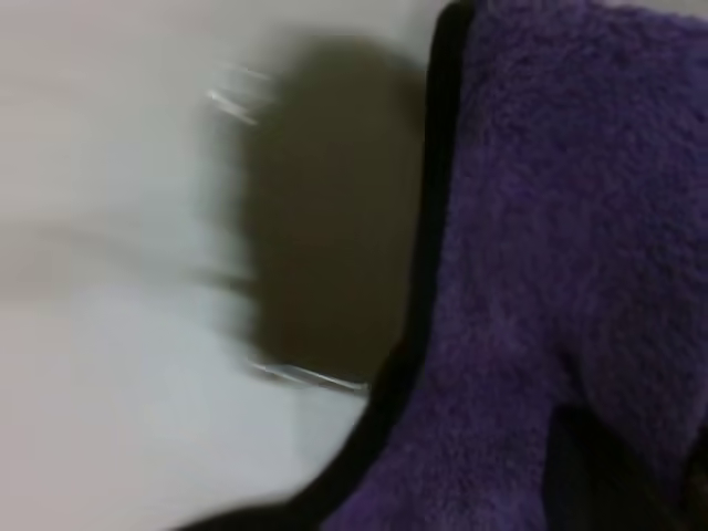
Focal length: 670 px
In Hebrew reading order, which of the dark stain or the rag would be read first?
The rag
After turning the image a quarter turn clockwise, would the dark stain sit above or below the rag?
Above
